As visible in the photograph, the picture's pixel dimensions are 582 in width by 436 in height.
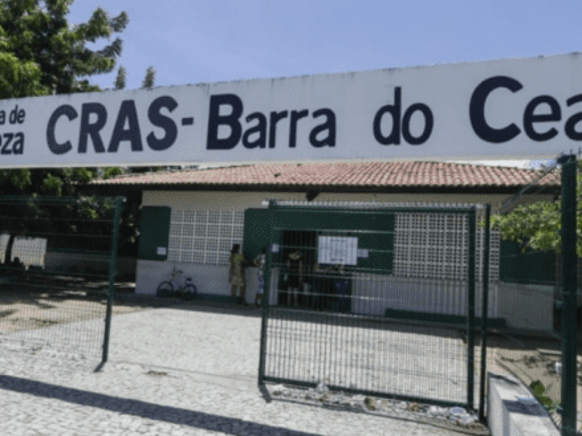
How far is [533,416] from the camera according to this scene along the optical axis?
361 centimetres

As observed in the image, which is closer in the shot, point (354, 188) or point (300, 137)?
point (300, 137)

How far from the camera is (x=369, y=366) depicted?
6.76 meters

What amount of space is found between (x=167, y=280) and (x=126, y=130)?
936 cm

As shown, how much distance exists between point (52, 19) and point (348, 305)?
1431 centimetres

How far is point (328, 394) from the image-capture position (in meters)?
5.43

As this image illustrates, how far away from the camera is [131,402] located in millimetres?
4775

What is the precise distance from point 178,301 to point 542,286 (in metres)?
10.8

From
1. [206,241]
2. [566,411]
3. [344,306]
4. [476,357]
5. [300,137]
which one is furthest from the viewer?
[206,241]

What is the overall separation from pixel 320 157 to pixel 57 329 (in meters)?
5.61

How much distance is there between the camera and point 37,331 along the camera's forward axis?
782cm

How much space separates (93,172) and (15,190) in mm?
3908

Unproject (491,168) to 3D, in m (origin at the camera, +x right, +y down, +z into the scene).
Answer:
(5.39, -1.34, 14.45)

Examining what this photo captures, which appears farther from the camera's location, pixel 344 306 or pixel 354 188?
pixel 354 188

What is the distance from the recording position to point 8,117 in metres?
6.13

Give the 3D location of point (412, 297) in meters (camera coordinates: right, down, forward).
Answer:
(1.34, 0.89, 5.86)

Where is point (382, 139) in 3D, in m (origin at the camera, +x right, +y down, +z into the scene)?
(0.85, -0.74, 4.91)

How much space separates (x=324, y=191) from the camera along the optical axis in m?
13.5

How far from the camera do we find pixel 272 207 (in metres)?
5.62

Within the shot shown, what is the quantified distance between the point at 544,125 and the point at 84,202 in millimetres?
4911

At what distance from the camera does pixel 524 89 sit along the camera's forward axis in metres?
4.62

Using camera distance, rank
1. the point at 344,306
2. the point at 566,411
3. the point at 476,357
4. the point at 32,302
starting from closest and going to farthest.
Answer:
the point at 566,411, the point at 344,306, the point at 476,357, the point at 32,302

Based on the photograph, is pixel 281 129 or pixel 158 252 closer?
pixel 281 129
